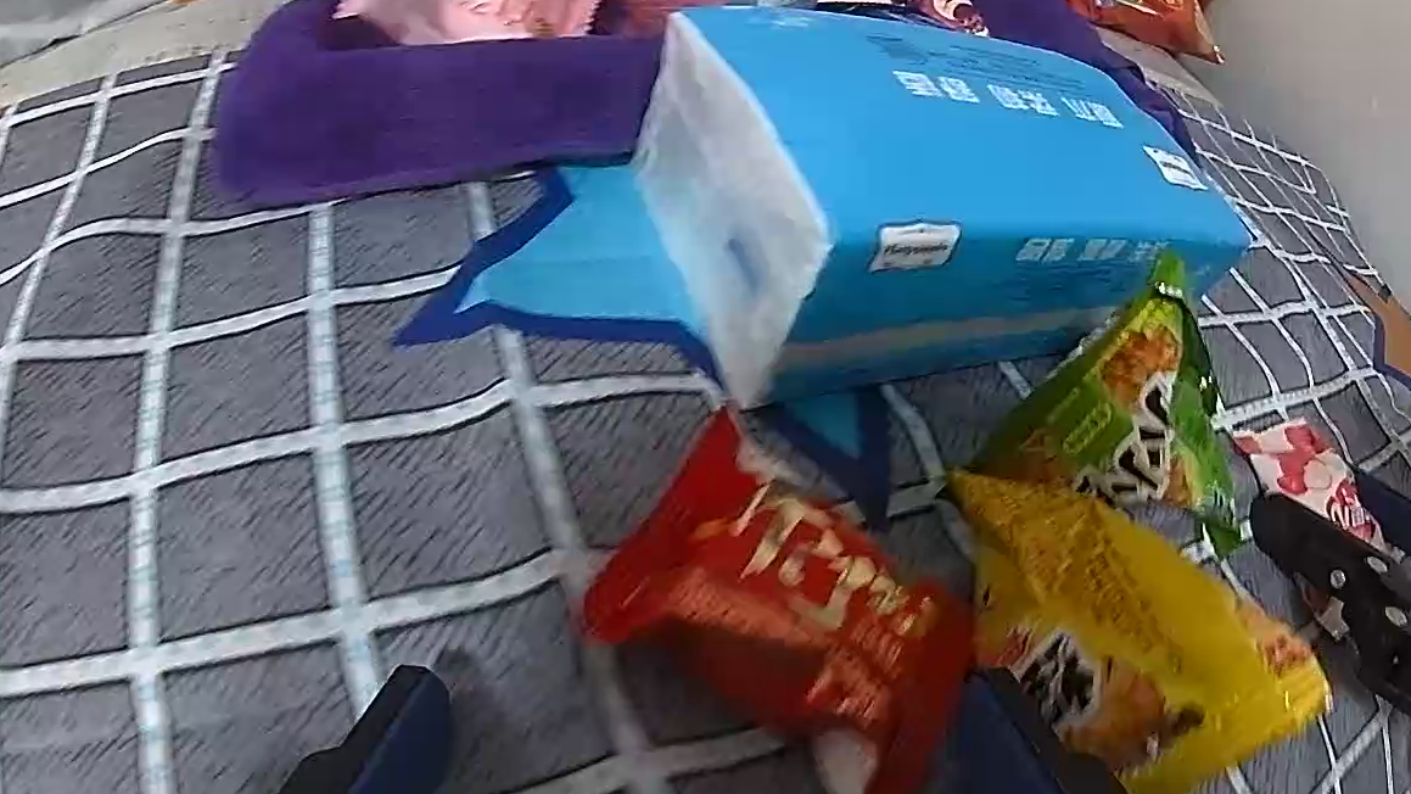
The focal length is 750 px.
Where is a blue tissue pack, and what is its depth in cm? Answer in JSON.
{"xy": [912, 193], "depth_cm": 12.7}
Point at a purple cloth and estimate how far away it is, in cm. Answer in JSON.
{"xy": [402, 107], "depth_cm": 15.8}
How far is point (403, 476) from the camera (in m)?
0.135
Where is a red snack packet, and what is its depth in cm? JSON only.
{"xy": [790, 592], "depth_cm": 11.4}
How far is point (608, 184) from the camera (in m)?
0.191
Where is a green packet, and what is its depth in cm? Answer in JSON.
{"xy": [1120, 411], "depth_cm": 13.1}
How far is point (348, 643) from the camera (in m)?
0.116
